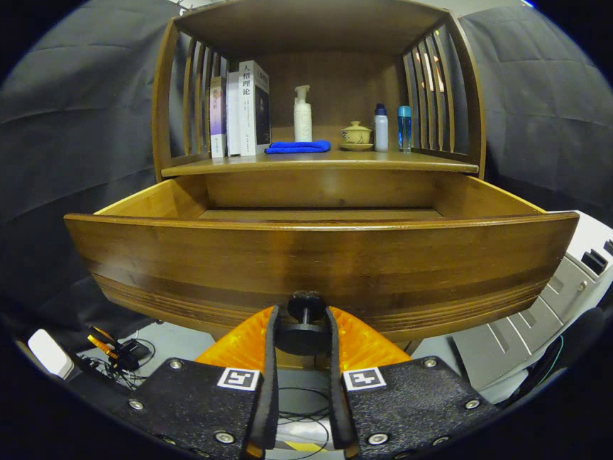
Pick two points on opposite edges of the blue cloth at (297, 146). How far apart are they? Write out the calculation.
Physical size ≈ 14.4 cm
Edge pixels: (267, 147), (330, 145)
Apparent size = √((330 − 267)² + (147 − 145)²) = 63 px
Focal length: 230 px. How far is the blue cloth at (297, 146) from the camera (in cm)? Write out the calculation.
Depth = focal length × physical size / apparent size = 230 × 14.4 / 63 = 52.6 cm
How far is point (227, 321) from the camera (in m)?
0.16
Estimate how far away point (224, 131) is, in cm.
49.9
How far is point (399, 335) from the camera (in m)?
0.15
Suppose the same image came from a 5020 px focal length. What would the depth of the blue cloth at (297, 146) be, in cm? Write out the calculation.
Depth = focal length × physical size / apparent size = 5020 × 14.4 / 63 = 1147.4 cm
